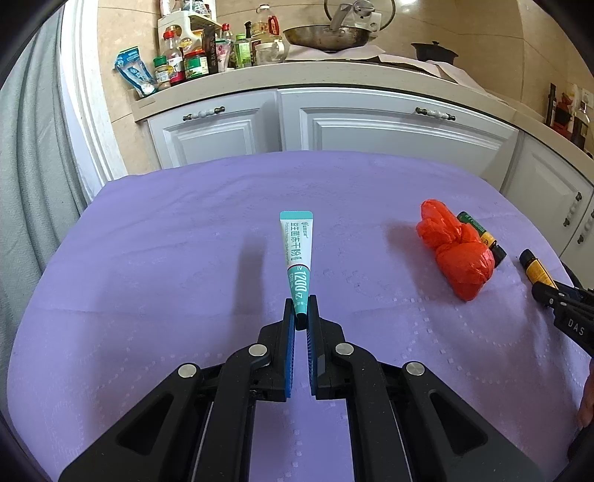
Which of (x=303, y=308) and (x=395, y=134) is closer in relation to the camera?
(x=303, y=308)

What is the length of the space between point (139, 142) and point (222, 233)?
56.0cm

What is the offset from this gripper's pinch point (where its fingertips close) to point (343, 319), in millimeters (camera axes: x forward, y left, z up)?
(19, -30, -14)

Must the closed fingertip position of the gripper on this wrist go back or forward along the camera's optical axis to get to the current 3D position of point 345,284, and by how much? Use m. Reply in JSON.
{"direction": "forward", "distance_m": 0.041}

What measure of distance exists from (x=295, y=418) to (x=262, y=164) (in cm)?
32.5

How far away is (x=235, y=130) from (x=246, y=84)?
0.13 meters

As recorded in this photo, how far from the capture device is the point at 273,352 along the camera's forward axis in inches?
3.08

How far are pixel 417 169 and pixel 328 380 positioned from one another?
351mm

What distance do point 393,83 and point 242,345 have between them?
614mm

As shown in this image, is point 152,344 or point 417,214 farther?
point 417,214

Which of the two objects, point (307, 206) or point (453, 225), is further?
point (307, 206)

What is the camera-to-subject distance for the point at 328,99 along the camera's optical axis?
1.422 ft

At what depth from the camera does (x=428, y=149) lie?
0.51 metres

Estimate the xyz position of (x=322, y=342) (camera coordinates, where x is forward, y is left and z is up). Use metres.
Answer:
(0.081, -0.008, -0.035)

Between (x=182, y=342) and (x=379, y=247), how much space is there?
181mm

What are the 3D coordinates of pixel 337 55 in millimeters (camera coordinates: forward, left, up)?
(471, -108, 558)

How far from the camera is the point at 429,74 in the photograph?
1.408 feet

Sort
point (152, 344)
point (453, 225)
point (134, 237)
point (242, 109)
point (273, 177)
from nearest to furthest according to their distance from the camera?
point (152, 344) → point (453, 225) → point (134, 237) → point (273, 177) → point (242, 109)

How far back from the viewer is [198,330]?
14.6 cm

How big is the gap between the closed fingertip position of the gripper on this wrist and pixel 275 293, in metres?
0.04

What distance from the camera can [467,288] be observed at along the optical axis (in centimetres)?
13.9

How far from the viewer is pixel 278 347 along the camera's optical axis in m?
0.08

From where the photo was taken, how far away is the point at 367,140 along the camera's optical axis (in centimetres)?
50.5

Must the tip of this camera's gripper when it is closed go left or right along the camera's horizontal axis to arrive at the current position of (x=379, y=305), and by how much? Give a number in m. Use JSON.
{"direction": "right", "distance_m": 0.058}

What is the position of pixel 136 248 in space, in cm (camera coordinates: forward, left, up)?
(21.3, 18.7, 0.1)

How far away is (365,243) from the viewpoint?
203 millimetres

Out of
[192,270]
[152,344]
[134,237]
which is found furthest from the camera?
[134,237]
